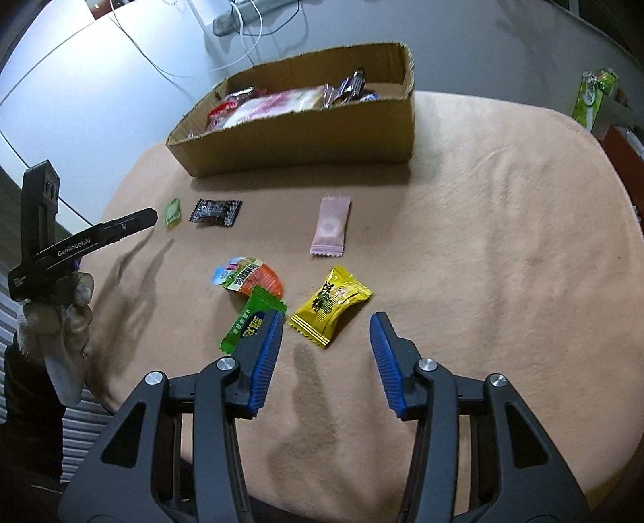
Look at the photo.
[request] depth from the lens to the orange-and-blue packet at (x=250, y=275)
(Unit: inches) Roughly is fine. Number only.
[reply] 6
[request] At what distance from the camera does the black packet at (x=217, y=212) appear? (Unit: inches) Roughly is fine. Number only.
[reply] 8
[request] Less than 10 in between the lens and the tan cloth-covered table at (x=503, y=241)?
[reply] yes
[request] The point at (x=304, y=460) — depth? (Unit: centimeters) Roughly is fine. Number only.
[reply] 10
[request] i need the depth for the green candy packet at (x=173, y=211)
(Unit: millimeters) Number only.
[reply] 244
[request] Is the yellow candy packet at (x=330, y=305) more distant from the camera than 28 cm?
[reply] no
